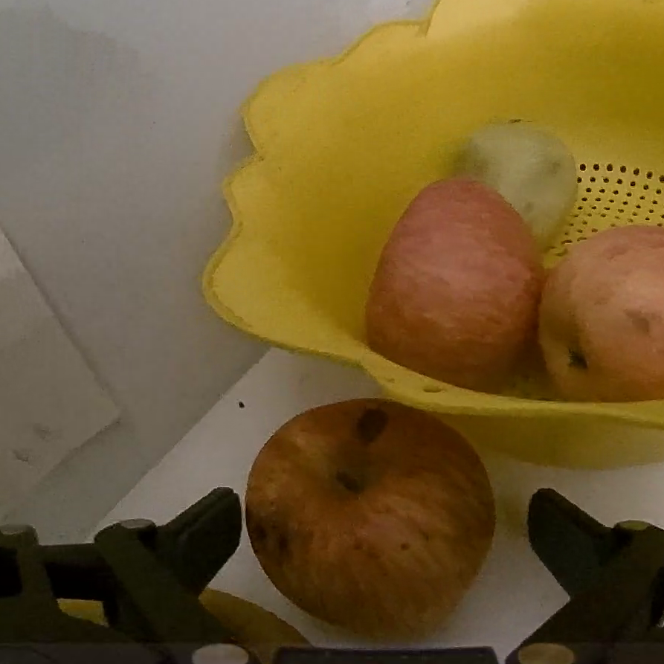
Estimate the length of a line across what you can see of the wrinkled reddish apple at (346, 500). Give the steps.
True size ≈ 6.2 cm
Edge pixels: (262, 448), (474, 579)
Apparent size = sqrt((474 - 262)^2 + (579 - 448)^2) = 249 px
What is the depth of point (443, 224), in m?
0.16
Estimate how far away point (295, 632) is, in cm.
14.1
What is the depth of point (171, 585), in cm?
7.1
